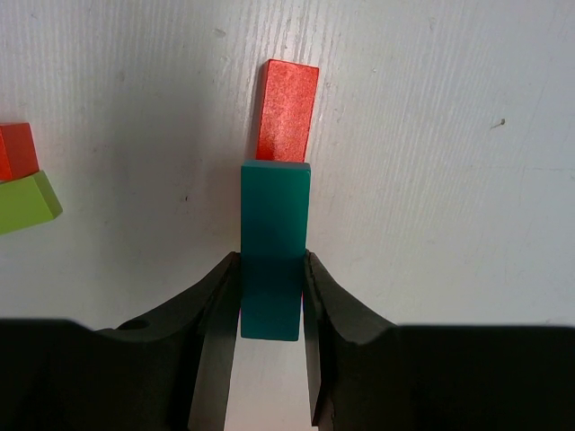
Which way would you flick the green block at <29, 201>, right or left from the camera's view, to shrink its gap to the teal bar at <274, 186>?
right
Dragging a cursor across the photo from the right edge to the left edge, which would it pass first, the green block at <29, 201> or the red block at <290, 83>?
the red block
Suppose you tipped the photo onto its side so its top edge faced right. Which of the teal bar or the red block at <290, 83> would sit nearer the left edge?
the teal bar
